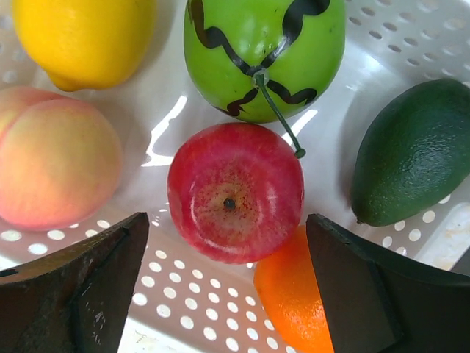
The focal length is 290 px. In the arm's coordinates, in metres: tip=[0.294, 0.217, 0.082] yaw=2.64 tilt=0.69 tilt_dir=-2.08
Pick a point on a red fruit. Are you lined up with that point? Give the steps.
Red fruit: pixel (236, 178)
Where the gripper would land if lowered straight down: (227, 217)
Error right in the image ~ 0.004 m
Error up in the image ~ 0.022 m
Image right, in the arm's axes = (cos(yaw), sin(yaw)) = (cos(2.64), sin(2.64)) = (-0.877, 0.481)
Image up, in the arm's axes = (-sin(yaw), cos(yaw)) = (-0.481, -0.877)
Move = error right * image right + error up * image up = 0.004 * (-0.877, 0.481) + 0.022 * (-0.481, -0.877) = (-0.014, -0.017) m
Target = tip + move = (0.294, 0.217) + (-0.014, -0.017) = (0.280, 0.200) m
Length of the move = sqrt((-0.014)**2 + (-0.017)**2) = 0.022 m
Lined up (within 0.02 m)? 0.022 >= 0.02, so no
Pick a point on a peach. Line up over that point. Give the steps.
Peach: pixel (61, 150)
Where the gripper would land if lowered straight down: (227, 217)
Error right in the image ~ -0.081 m
Error up in the image ~ 0.035 m
Image right, in the arm's axes = (cos(yaw), sin(yaw)) = (cos(2.64), sin(2.64)) = (-0.877, 0.481)
Image up, in the arm's axes = (-sin(yaw), cos(yaw)) = (-0.481, -0.877)
Move = error right * image right + error up * image up = -0.081 * (-0.877, 0.481) + 0.035 * (-0.481, -0.877) = (0.054, -0.070) m
Target = tip + move = (0.294, 0.217) + (0.054, -0.070) = (0.348, 0.147) m
Length of the move = sqrt(0.054**2 + (-0.070)**2) = 0.088 m
Lined up to begin with (within 0.02 m)? 0.088 >= 0.02, so no
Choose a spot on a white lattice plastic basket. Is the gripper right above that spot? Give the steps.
White lattice plastic basket: pixel (198, 301)
Where the gripper would land if lowered straight down: (227, 217)
Error right in the image ~ -0.018 m
Error up in the image ~ -0.063 m
Image right, in the arm's axes = (cos(yaw), sin(yaw)) = (cos(2.64), sin(2.64)) = (-0.877, 0.481)
Image up, in the arm's axes = (-sin(yaw), cos(yaw)) = (-0.481, -0.877)
Move = error right * image right + error up * image up = -0.018 * (-0.877, 0.481) + (-0.063) * (-0.481, -0.877) = (0.046, 0.047) m
Target = tip + move = (0.294, 0.217) + (0.046, 0.047) = (0.340, 0.264) m
Length of the move = sqrt(0.046**2 + 0.047**2) = 0.066 m
Lined up (within 0.02 m)? 0.066 >= 0.02, so no
